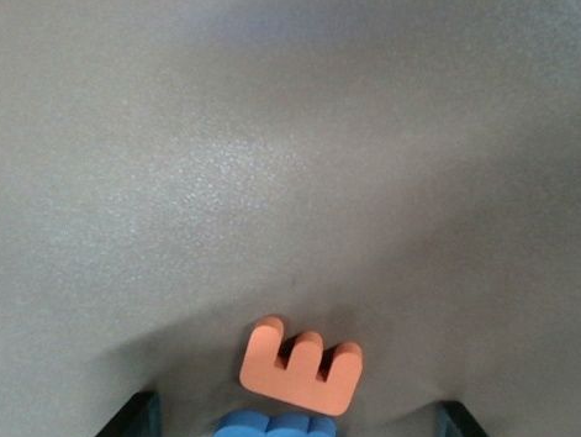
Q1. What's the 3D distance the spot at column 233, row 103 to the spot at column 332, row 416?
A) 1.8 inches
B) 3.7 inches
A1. B

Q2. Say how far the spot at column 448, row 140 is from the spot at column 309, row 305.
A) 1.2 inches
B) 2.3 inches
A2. B

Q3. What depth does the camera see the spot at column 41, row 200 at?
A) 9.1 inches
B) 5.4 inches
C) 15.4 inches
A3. B

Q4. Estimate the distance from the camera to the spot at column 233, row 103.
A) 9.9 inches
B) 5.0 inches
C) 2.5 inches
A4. B

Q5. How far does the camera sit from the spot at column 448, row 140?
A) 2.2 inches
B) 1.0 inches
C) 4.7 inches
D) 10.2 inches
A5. C

